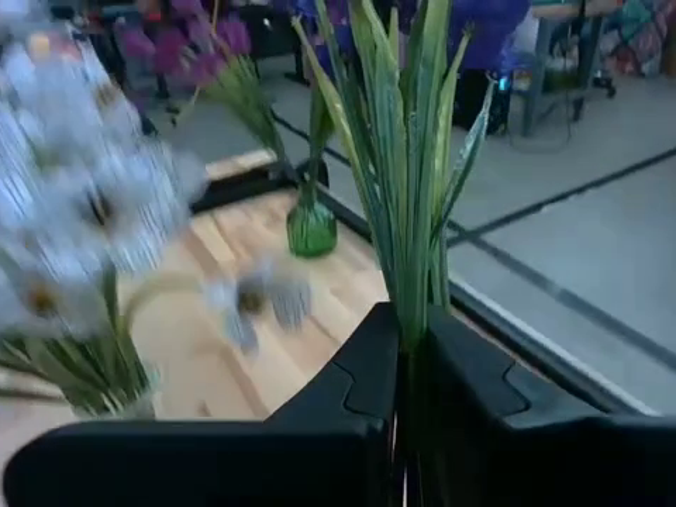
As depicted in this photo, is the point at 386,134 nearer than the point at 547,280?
Yes

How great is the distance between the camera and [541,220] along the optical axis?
222.5 centimetres

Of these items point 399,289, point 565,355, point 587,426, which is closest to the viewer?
point 587,426

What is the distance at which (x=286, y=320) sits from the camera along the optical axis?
0.505 meters

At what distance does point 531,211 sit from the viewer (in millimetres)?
2298

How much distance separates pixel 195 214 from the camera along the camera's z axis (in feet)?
2.400

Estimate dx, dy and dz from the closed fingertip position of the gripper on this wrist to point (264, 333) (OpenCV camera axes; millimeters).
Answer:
(-96, 67, 385)

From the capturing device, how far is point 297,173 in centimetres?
79.1

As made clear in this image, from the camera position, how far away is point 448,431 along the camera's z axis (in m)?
0.079

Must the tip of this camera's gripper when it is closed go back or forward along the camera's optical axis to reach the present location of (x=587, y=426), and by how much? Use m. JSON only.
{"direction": "back", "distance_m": 0.067}

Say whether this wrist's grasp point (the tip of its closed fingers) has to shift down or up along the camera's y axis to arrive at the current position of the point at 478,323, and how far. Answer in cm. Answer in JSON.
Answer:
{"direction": "down", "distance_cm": 5.6}

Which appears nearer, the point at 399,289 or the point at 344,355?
the point at 344,355

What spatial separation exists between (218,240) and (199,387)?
26.6 cm

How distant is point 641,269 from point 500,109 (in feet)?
5.698

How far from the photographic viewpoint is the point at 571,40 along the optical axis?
3.156m

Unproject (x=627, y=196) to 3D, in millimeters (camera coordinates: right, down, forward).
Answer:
(1559, -307, 2333)

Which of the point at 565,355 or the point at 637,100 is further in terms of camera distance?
the point at 637,100

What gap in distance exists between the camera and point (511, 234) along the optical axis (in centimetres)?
214.1

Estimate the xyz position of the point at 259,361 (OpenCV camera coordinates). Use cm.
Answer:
(-7.6, 10.7, 46.2)

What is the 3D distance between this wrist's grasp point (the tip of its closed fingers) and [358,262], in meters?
0.480

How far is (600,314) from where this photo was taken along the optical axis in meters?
1.636

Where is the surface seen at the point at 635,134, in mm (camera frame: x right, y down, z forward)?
(2079, -830, 3010)

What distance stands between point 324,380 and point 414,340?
3.4 cm

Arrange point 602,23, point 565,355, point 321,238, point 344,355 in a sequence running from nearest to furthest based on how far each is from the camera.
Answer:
point 344,355
point 565,355
point 321,238
point 602,23

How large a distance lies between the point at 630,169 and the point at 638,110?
1171 mm

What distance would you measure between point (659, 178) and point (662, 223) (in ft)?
1.755

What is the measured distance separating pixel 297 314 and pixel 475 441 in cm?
45.1
